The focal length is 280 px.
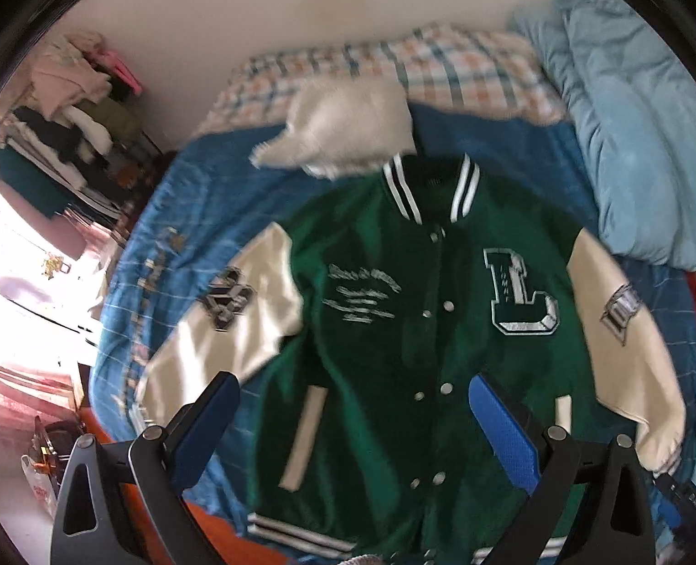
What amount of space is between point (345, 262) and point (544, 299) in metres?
0.29

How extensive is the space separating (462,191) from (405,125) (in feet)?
0.57

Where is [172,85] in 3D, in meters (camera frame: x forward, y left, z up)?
(0.950, 0.904, 1.022)

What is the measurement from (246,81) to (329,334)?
0.95 metres

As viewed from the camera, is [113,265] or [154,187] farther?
[154,187]

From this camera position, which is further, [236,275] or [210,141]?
[210,141]

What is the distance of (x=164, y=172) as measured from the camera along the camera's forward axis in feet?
4.81

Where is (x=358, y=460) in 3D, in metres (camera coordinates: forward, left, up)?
(0.297, -0.012, -0.222)

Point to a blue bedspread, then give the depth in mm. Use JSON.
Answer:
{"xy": [205, 218], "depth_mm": 553}

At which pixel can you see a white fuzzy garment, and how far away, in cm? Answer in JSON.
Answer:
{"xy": [346, 127], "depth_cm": 45.5}

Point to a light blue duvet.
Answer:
(642, 131)

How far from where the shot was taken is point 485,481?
9.59 inches

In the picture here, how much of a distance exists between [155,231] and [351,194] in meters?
0.51

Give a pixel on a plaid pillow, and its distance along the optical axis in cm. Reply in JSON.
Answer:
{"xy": [396, 68], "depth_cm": 59.4}

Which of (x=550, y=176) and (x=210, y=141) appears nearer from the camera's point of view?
(x=550, y=176)

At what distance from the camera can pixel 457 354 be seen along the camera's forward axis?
327 mm

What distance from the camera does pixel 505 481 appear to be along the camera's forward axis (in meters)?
0.23

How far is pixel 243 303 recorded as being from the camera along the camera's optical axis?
0.45 meters

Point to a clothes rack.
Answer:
(63, 131)

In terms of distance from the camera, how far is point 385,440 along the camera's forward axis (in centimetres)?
29.3

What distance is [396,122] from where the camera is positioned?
44.9 centimetres

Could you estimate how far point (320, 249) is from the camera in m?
0.42

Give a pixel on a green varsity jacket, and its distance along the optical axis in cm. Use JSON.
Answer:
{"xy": [388, 328], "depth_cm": 36.2}
